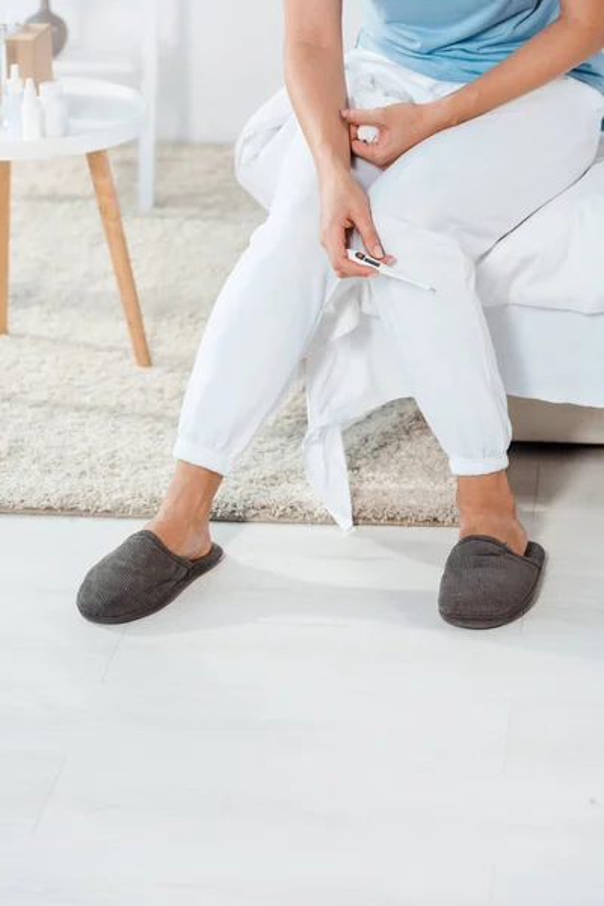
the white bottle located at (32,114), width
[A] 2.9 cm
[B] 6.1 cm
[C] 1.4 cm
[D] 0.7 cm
[A] 2.9 cm
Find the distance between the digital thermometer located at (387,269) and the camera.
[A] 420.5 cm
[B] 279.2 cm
[B] 279.2 cm
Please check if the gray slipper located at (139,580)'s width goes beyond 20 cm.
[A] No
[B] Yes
[A] No
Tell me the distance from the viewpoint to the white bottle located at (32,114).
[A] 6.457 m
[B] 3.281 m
[B] 3.281 m
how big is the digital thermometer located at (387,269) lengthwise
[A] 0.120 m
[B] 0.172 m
[A] 0.120 m
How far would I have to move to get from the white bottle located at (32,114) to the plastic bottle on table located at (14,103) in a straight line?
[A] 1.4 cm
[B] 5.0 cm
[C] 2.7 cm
[B] 5.0 cm
